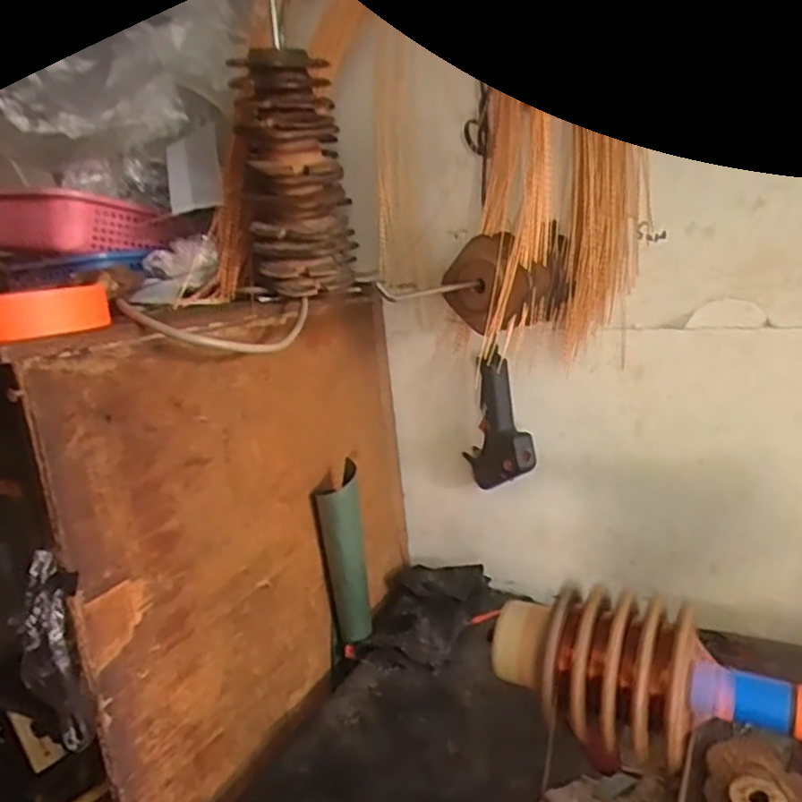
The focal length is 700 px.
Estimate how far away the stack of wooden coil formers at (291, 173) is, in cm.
53.1
